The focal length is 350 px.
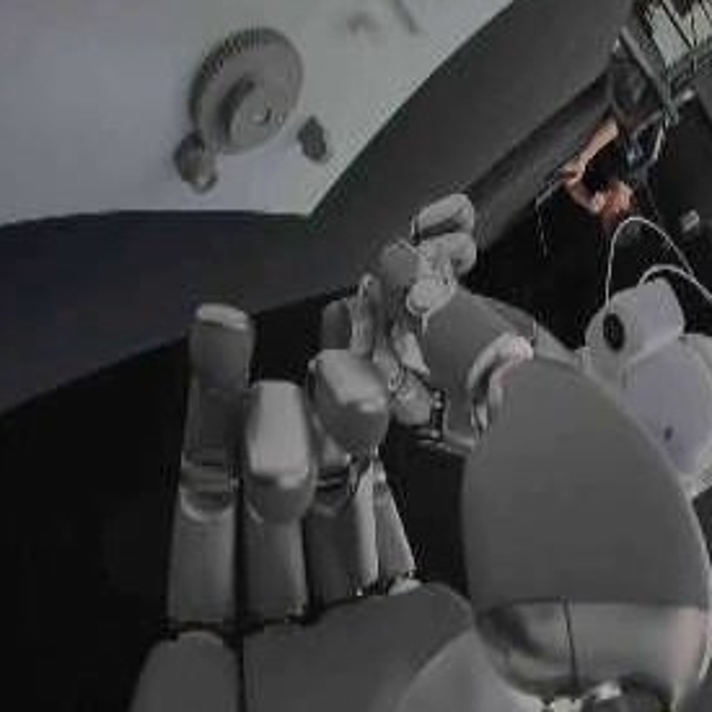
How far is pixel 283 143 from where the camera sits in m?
0.23

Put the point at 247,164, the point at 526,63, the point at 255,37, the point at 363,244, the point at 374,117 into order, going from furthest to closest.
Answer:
the point at 363,244 > the point at 526,63 > the point at 374,117 > the point at 247,164 > the point at 255,37

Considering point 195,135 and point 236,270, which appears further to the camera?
point 236,270

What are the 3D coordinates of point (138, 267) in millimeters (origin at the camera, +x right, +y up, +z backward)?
(-159, 52, -230)

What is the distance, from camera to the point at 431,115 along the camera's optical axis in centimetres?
32.6

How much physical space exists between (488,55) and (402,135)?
10.7cm

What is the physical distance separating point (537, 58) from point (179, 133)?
38.9 centimetres

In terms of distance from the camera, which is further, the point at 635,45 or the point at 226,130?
the point at 635,45

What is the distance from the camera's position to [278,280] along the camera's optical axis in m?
0.45

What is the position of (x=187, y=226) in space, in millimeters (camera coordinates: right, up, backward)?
(-123, 75, -237)

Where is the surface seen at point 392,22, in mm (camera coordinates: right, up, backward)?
(15, 167, -183)

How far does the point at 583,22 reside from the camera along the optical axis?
284mm

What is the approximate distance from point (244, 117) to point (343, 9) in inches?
2.77

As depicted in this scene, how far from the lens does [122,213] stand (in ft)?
0.59

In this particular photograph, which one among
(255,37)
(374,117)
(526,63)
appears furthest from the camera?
(526,63)

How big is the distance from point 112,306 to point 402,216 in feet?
1.48

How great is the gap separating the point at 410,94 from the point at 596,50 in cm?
37.4

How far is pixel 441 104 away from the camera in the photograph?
318mm

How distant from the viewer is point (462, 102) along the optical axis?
339mm

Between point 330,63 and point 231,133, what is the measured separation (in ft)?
0.24

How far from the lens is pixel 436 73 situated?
26.3 cm

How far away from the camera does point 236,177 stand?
22.4 centimetres

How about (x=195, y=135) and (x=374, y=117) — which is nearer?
(x=195, y=135)
